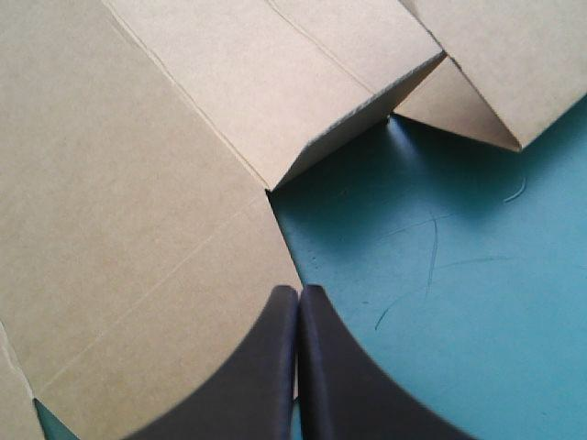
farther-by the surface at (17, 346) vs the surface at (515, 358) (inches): 1.9
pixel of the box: (138, 182)
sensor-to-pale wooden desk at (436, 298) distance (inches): Not in this picture
